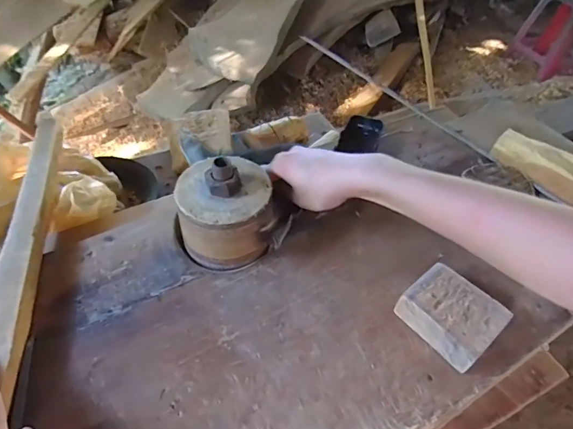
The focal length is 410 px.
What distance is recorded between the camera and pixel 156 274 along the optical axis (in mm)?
435

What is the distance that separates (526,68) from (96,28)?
2351 mm

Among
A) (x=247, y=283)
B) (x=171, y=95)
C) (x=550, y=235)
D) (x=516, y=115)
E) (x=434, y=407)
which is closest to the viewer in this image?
(x=550, y=235)

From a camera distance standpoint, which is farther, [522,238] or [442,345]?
[442,345]

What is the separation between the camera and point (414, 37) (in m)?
2.316

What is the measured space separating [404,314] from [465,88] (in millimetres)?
1987

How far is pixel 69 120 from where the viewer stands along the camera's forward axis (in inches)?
80.12

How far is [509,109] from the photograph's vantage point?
2.150 ft

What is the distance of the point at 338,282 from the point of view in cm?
44.2

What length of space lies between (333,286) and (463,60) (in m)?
2.387

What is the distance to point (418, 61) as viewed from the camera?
2286mm

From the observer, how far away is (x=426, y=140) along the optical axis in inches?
24.62

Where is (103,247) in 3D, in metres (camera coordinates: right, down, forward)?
(-0.205, 0.037, 0.456)

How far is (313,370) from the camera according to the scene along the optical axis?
1.246 ft

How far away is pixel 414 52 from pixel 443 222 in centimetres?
223.1

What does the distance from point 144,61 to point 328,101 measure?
3.101ft

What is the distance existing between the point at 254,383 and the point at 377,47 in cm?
235.1

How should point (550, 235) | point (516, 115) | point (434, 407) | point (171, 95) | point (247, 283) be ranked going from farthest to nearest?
point (171, 95) → point (516, 115) → point (247, 283) → point (434, 407) → point (550, 235)

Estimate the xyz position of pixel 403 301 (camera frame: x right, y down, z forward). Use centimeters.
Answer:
(11.4, 8.5, 40.1)

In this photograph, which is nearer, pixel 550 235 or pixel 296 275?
pixel 550 235

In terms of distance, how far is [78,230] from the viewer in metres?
0.483

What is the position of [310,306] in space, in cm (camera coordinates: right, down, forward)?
(2.5, 9.5, 42.2)

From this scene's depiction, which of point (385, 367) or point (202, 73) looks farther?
point (202, 73)
